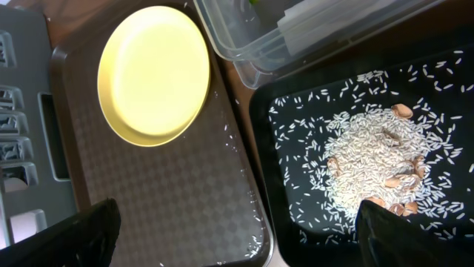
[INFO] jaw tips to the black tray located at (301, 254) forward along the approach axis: 11 centimetres
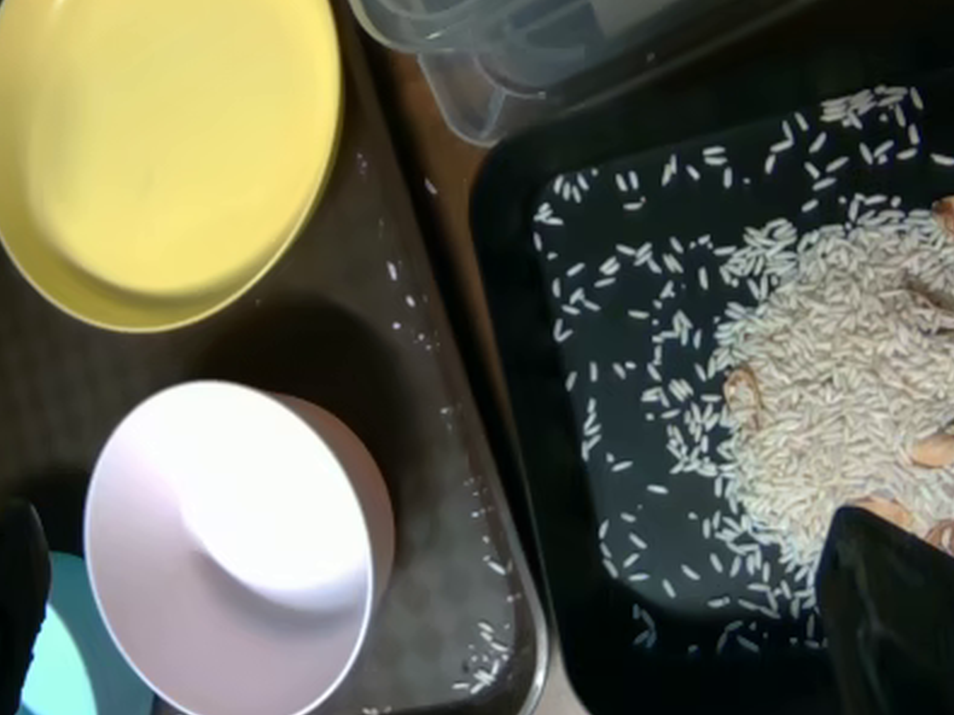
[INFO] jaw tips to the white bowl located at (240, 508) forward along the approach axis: 18 centimetres
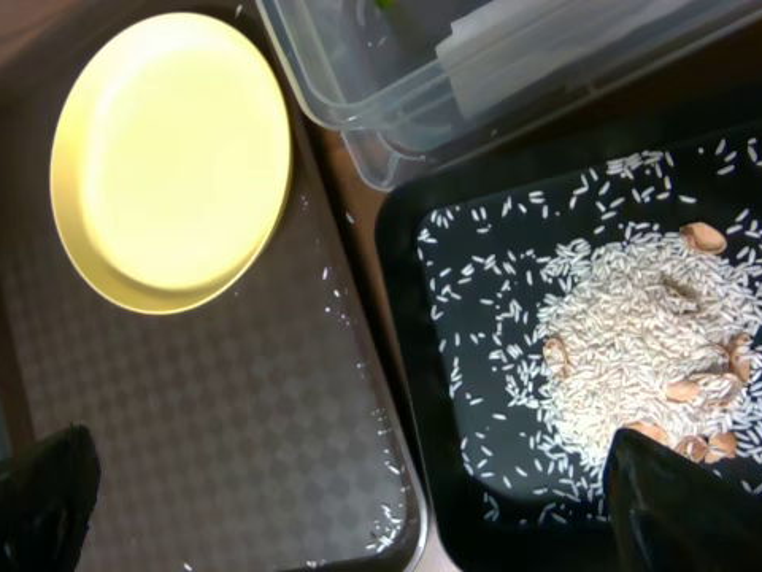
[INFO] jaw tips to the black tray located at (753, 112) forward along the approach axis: 16 centimetres
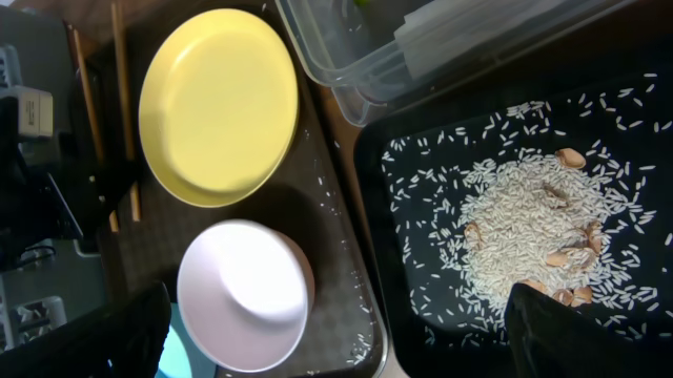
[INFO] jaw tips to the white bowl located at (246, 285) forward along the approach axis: 18 centimetres
